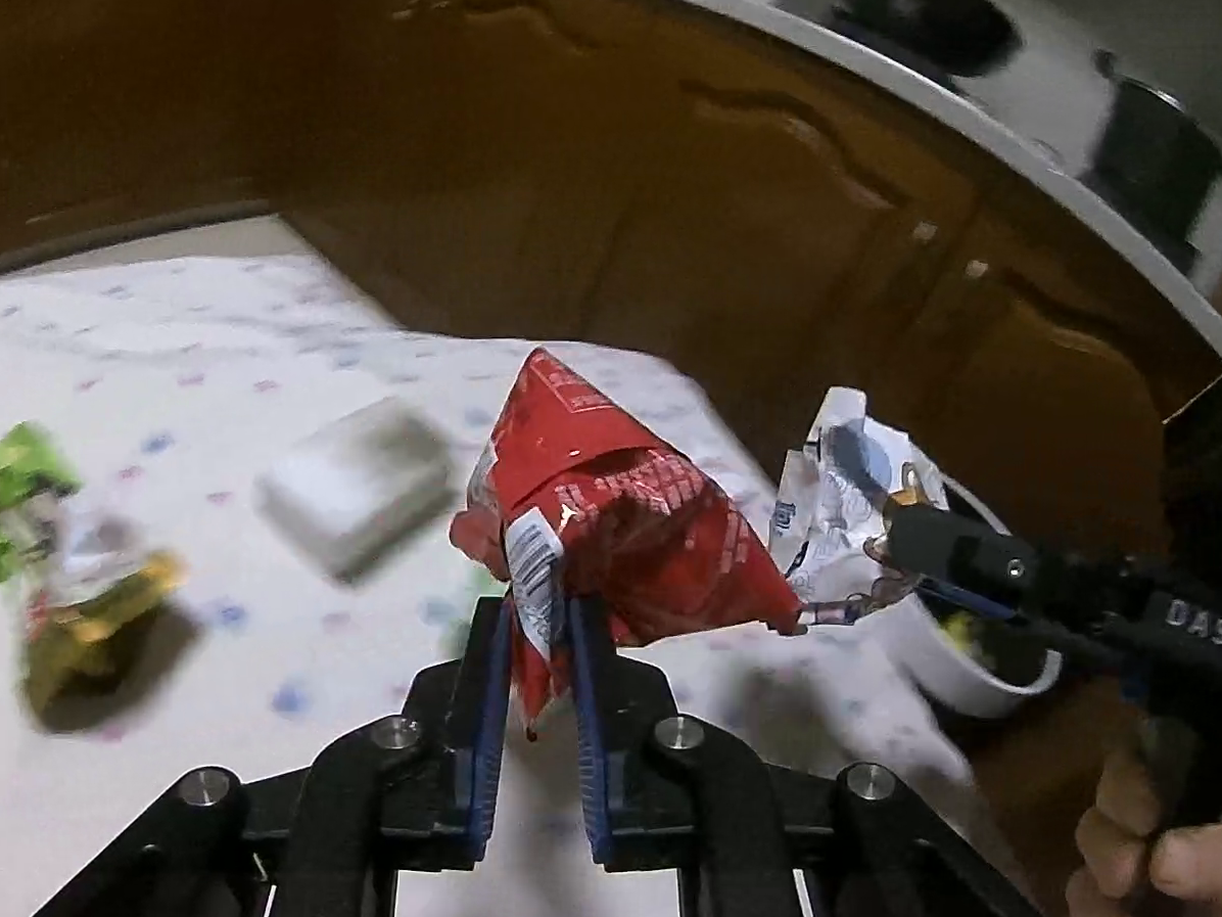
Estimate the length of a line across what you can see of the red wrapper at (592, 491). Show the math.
Actual size: about 7.4 cm
Endpoints: (535, 350), (653, 640)
Apparent size = sqrt((653 - 535)^2 + (640 - 350)^2) = 313 px
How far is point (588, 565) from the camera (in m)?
0.12
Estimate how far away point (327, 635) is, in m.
0.22
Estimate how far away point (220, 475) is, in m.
0.26
